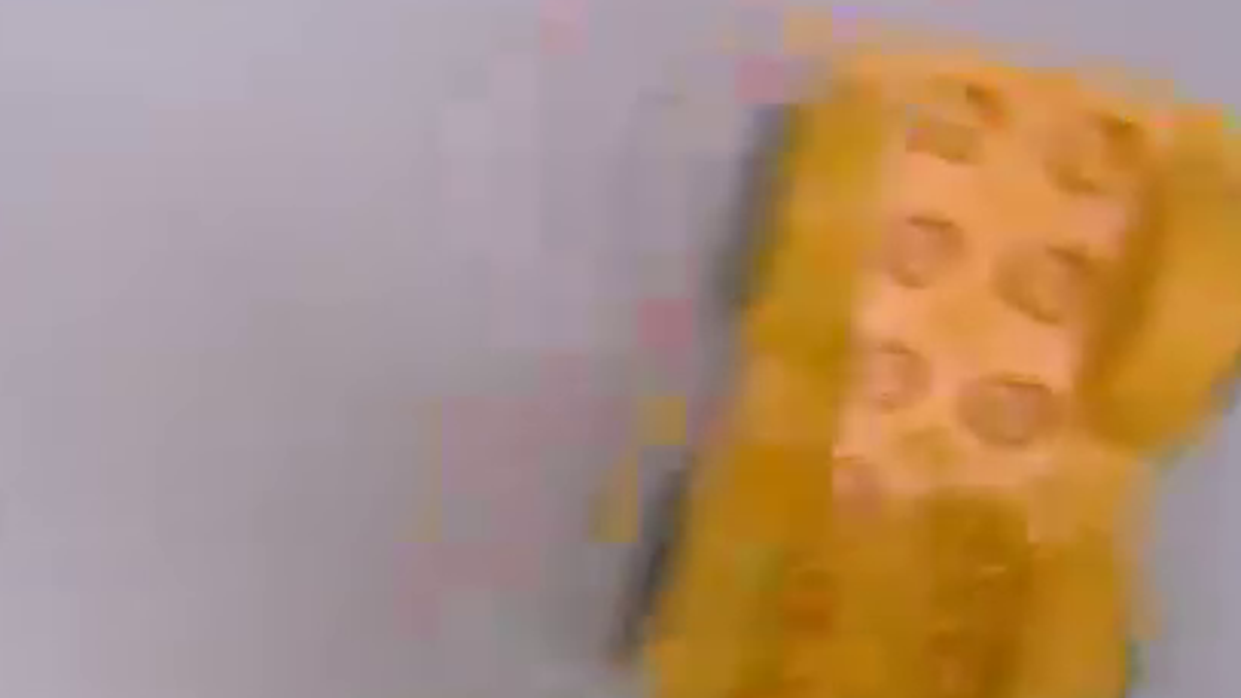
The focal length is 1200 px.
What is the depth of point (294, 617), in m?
0.170
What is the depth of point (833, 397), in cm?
12.8
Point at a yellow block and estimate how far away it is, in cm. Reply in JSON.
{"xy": [952, 419], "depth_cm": 12.7}
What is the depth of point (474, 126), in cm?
15.5
